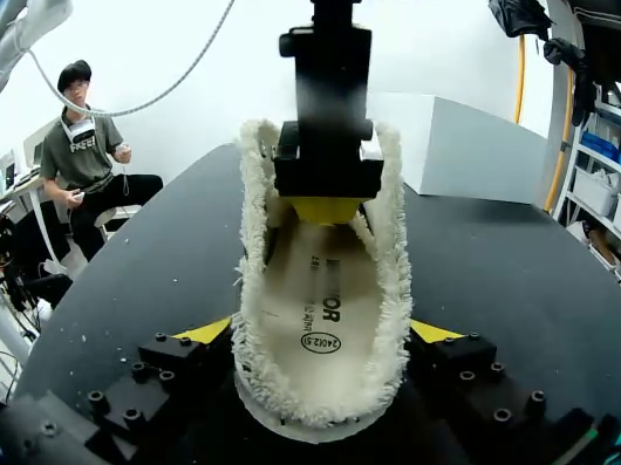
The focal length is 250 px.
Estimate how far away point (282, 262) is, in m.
0.143
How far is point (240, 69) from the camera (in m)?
1.154
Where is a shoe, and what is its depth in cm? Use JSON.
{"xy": [322, 321], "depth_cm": 11.1}
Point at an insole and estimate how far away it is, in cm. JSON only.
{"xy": [322, 296], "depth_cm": 12.4}
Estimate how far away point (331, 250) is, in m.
0.154
